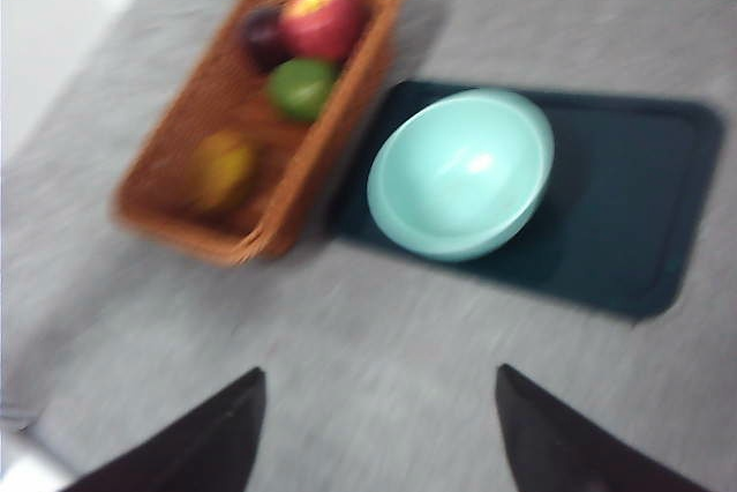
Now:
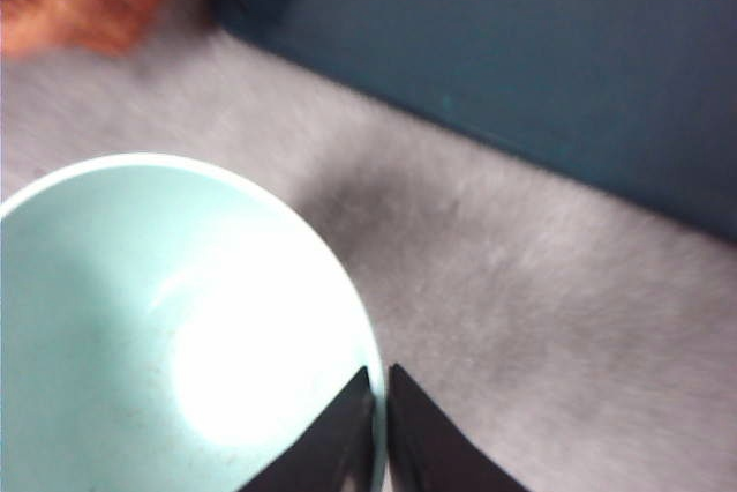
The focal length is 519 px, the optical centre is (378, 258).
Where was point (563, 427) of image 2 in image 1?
hidden
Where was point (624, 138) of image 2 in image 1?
[551, 269]
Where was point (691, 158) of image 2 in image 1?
[587, 275]
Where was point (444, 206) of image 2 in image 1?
[462, 316]
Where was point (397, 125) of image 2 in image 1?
[432, 276]
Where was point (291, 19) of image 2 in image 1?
[370, 229]
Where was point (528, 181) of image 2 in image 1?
[506, 298]
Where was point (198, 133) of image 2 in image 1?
[324, 294]
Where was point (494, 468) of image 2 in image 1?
on the gripper
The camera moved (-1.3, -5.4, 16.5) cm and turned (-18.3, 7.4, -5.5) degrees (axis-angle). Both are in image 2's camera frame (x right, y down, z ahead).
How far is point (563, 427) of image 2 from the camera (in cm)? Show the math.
In image 1: hidden, so can't triangulate
Estimated depth ≈ 18.1 cm
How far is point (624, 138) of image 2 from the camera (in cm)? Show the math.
In image 1: (551, 269)
Lens distortion: small
With the camera's turn undone = (551, 269) rotated by (18.3, -7.4, 5.5) degrees = (490, 115)
Shift in x = 490 − 624 = -134 px
Pixels from centre = 490 − 378 = 112 px
Depth = (focal length × move right − pixels from centre × move ahead) ÷ shift = (519 × (-1.3) − 112 × 16.5) ÷ (-134) = (-674.7 − 1848) ÷ (-134) = -2522.7 ÷ (-134) = 18.8 cm
